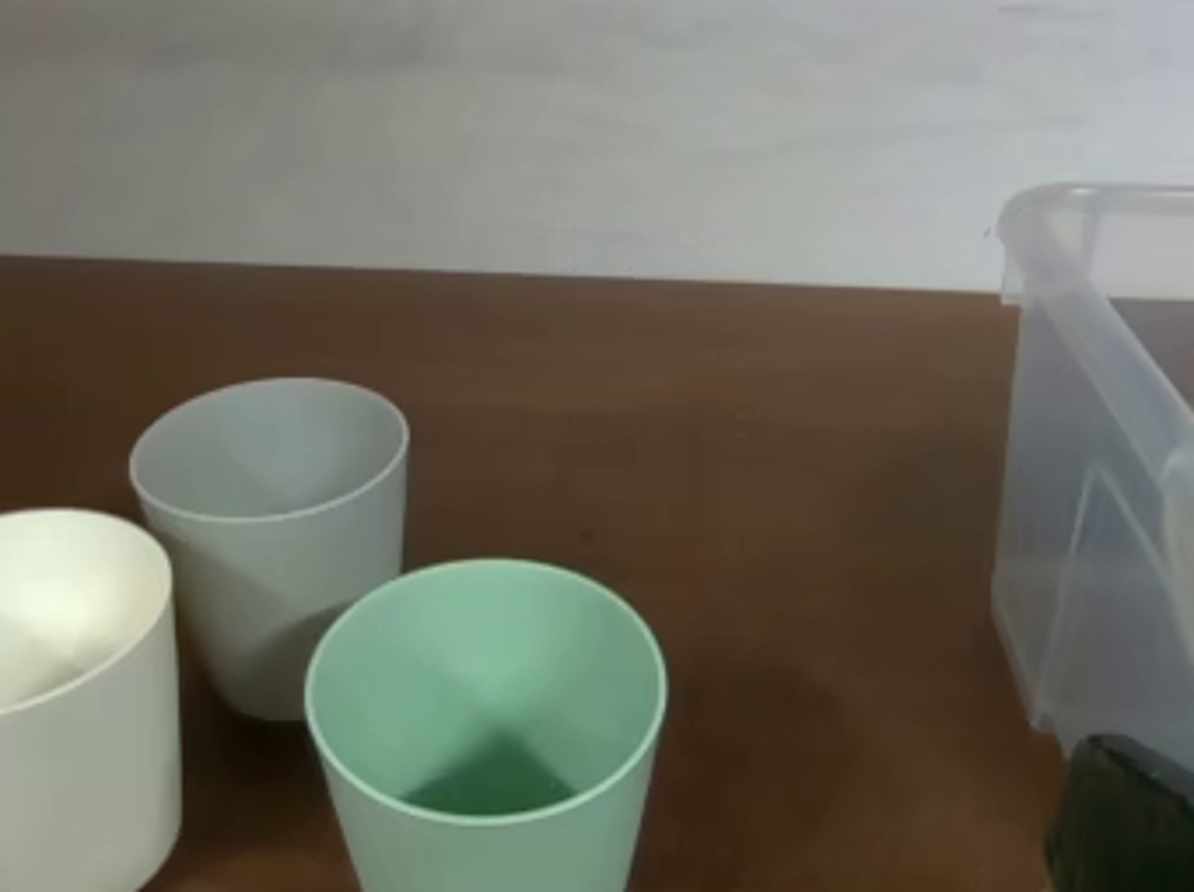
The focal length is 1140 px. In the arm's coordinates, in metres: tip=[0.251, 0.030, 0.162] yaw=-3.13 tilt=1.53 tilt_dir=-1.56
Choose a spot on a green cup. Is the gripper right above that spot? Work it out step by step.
Green cup: pixel (488, 683)
Spot straight below the gripper: below the image
Gap right in the image ≈ -0.009 m
Gap up in the image ≈ 0.149 m
Image right, in the arm's axes = (cos(yaw), sin(yaw)) = (cos(-3.13), sin(-3.13)) = (-1.000, -0.012)
Image up, in the arm's axes = (-sin(yaw), cos(yaw)) = (0.012, -1.000)
Move = gap right * image right + gap up * image up = -0.009 * (-1.000, -0.012) + 0.149 * (0.012, -1.000) = (0.011, -0.149) m
New position = tip + move = (0.251, 0.030) + (0.011, -0.149) = (0.262, -0.119) m
Length of the move = sqrt(0.011^2 + (-0.149)^2) = 0.149 m
Lined up (within 0.02 m)? 0.149 >= 0.02, so no
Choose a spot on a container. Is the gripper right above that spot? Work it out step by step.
Container: pixel (1157, 274)
Spot straight below the gripper: below the image
Gap right in the image ≈ 0.194 m
Gap up in the image ≈ 0.255 m
Image right, in the arm's axes = (cos(yaw), sin(yaw)) = (cos(-3.13), sin(-3.13)) = (-1.000, -0.012)
Image up, in the arm's axes = (-sin(yaw), cos(yaw)) = (0.012, -1.000)
Move = gap right * image right + gap up * image up = 0.194 * (-1.000, -0.012) + 0.255 * (0.012, -1.000) = (-0.191, -0.257) m
New position = tip + move = (0.251, 0.030) + (-0.191, -0.257) = (0.060, -0.227) m
Length of the move = sqrt((-0.191)^2 + (-0.257)^2) = 0.320 m
Lined up (within 0.02 m)? 0.320 >= 0.02, so no
